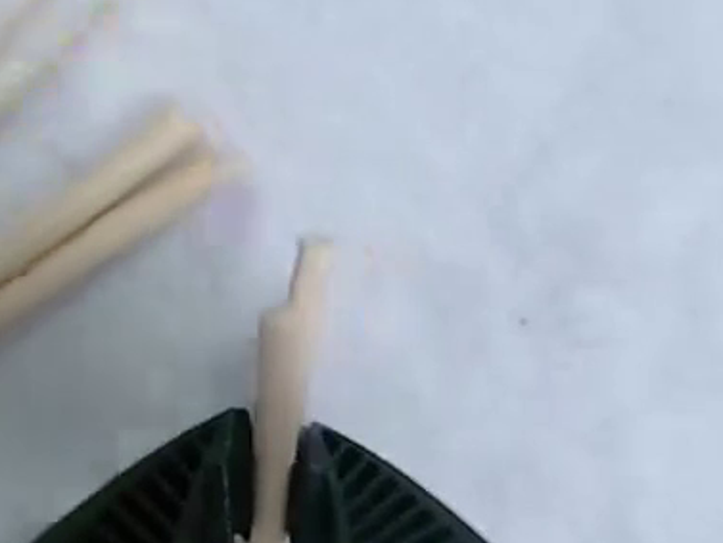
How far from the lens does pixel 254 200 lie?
0.12m

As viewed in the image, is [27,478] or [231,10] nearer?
[231,10]

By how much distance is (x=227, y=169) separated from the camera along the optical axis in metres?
0.12

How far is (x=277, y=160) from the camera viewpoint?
0.12 m

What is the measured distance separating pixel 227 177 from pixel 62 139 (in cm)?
2.3

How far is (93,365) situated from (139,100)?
41 mm

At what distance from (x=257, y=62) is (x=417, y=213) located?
0.03m

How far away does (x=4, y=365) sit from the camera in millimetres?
132

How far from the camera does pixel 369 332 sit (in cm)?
13.0

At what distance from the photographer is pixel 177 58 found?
0.12 metres

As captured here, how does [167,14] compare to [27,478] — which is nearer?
[167,14]

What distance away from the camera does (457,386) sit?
0.13 m

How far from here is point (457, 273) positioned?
0.13m

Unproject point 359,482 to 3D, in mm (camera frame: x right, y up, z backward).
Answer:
(0, -29, -118)

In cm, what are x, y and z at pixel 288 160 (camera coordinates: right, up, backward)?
(-1.0, 1.5, -12.2)

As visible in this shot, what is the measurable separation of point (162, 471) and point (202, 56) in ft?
0.18

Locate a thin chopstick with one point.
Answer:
(292, 309)
